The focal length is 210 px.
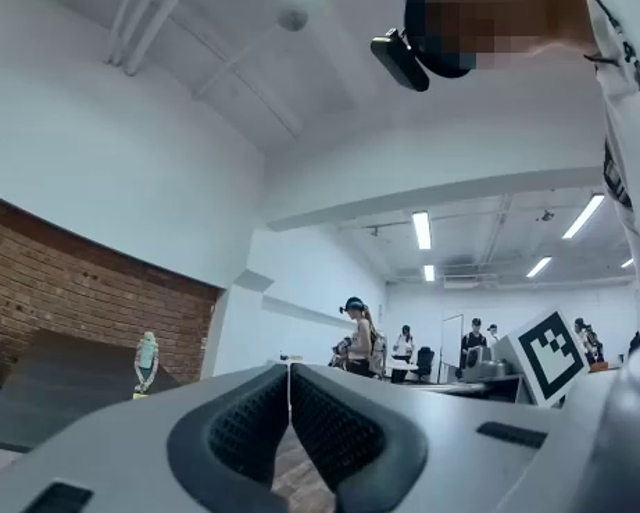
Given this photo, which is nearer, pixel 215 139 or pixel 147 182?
pixel 147 182

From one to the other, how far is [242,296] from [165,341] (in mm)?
882

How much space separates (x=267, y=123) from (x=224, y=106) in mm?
541

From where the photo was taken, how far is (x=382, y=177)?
167.8 centimetres

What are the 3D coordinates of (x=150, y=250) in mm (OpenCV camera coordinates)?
(-1357, -52, 1373)

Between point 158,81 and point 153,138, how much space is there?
69.9 centimetres

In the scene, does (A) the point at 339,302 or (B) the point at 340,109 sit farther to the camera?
(A) the point at 339,302

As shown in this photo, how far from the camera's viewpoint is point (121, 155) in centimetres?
114.1

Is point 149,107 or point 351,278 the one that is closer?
point 149,107

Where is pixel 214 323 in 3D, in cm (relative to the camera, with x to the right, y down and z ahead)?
(-107.4, 69.7, 193.6)

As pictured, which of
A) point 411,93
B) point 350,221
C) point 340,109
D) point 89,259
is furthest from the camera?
point 350,221

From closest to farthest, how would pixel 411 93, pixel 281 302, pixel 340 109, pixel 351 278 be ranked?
pixel 411 93 < pixel 340 109 < pixel 281 302 < pixel 351 278

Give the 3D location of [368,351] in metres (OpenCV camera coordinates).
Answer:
(0.611, 1.136, 2.437)

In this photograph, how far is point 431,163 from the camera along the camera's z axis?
1.49m

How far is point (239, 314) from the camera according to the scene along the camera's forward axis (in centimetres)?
204.4

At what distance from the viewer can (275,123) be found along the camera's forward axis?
2.23 metres

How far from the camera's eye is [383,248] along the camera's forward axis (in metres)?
5.06

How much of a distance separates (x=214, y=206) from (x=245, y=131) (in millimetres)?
1133

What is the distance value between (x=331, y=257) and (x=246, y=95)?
297.1 cm

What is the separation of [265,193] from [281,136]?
768mm

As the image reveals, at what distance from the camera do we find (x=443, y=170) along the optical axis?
4.679ft

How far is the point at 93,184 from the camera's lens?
970 mm

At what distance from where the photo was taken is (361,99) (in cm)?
208.3
